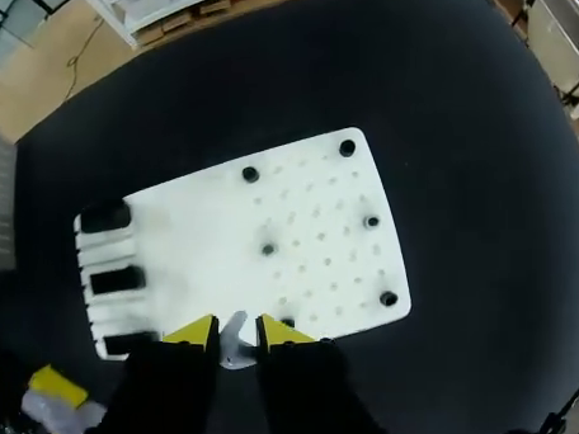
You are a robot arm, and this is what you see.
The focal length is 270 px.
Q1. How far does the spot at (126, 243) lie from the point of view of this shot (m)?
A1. 0.211

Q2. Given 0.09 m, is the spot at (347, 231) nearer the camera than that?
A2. no

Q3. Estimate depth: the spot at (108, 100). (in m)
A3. 0.243

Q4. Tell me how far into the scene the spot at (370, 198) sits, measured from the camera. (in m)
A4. 0.203

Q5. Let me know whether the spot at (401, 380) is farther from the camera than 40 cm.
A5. no

